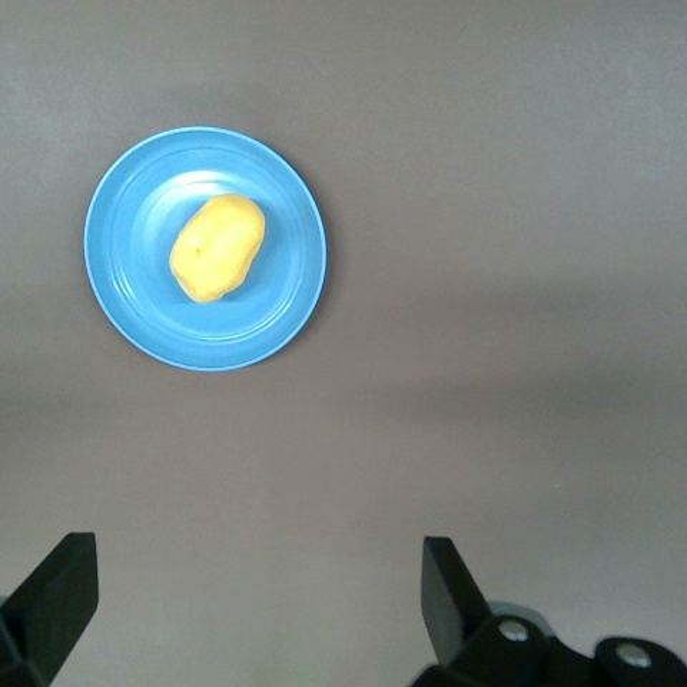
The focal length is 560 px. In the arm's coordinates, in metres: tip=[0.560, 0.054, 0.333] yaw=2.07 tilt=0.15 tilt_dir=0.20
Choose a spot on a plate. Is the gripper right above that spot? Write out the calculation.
Plate: at (133, 271)
Going straight down, the gripper lands at: (300, 321)
Gap right in the image ≈ -0.143 m
Gap up in the image ≈ 0.041 m
Image right, in the arm's axes = (cos(yaw), sin(yaw)) = (cos(2.07), sin(2.07)) = (-0.479, 0.878)
Image up, in the arm's axes = (-sin(yaw), cos(yaw)) = (-0.878, -0.479)
Move = gap right * image right + gap up * image up = -0.143 * (-0.479, 0.878) + 0.041 * (-0.878, -0.479) = (0.032, -0.145) m
Target = tip + move = (0.560, 0.054) + (0.032, -0.145) = (0.592, -0.091) m
Length of the move = sqrt(0.032^2 + (-0.145)^2) = 0.148 m
Lined up (within 0.02 m)? 0.148 >= 0.02, so no
